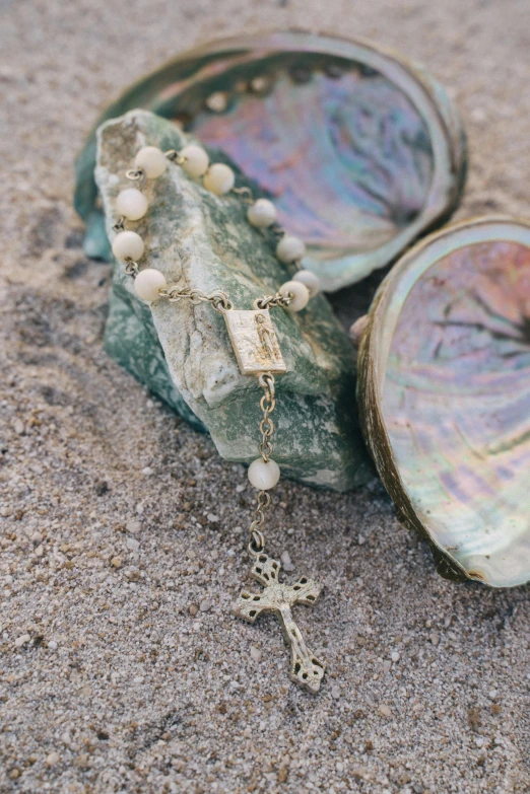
the ornate metal crucifix near 281,608 measured length: 1.5 inches.
the abalone shell near 313,141-the ornate metal crucifix near 281,608 closer to camera: The ornate metal crucifix.
the ornate metal crucifix near 281,608 width across: 0.7 inches.
